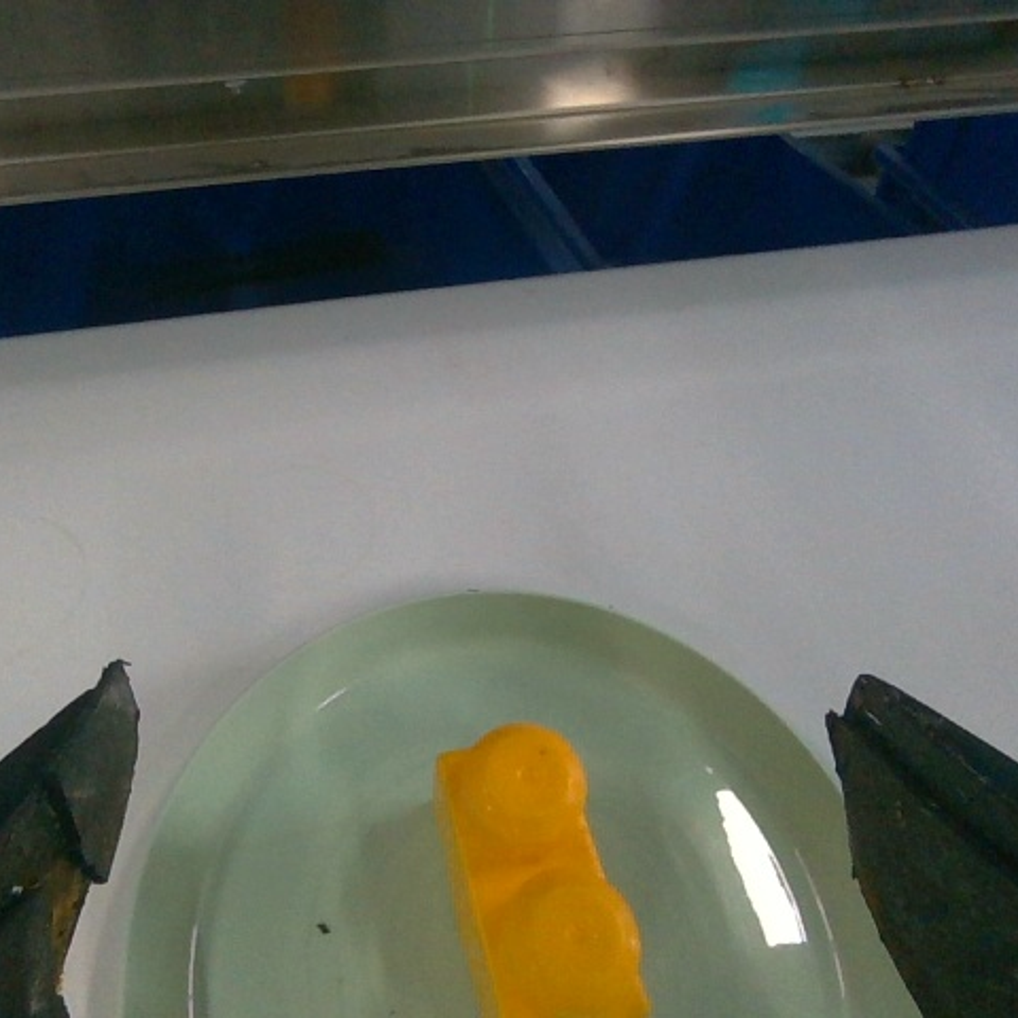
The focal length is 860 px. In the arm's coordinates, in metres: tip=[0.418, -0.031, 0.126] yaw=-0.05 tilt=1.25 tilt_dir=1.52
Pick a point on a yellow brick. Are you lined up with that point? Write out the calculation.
Yellow brick: at (539, 891)
Where the gripper would land if it went straight down: (453, 951)
Error right in the picture ≈ 0.017 m
Error up in the picture ≈ 0.007 m
Picture right, in the arm's axes = (cos(yaw), sin(yaw)) = (cos(-0.05), sin(-0.05)) = (0.999, -0.050)
Picture up, in the arm's axes = (-sin(yaw), cos(yaw)) = (0.050, 0.999)
Move = error right · picture right + error up · picture up = 0.017 · (0.999, -0.050) + 0.007 · (0.050, 0.999) = (0.017, 0.006) m
New position = tip + move = (0.418, -0.031) + (0.017, 0.006) = (0.435, -0.025) m
Length of the move = √(0.017² + 0.006²) = 0.018 m
Lined up (within 0.02 m)? 0.018 < 0.02, so yes
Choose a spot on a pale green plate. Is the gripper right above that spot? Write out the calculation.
Pale green plate: at (281, 851)
Where the gripper would land if it went straight down: (453, 951)
Error right in the picture ≈ -0.043 m
Error up in the picture ≈ 0.033 m
Picture right, in the arm's axes = (cos(yaw), sin(yaw)) = (cos(-0.05), sin(-0.05)) = (0.999, -0.050)
Picture up, in the arm's axes = (-sin(yaw), cos(yaw)) = (0.050, 0.999)
Move = error right · picture right + error up · picture up = -0.043 · (0.999, -0.050) + 0.033 · (0.050, 0.999) = (-0.041, 0.035) m
New position = tip + move = (0.418, -0.031) + (-0.041, 0.035) = (0.377, 0.004) m
Length of the move = √((-0.041)² + 0.035²) = 0.054 m
Lined up (within 0.02 m)? 0.054 ≥ 0.02, so no
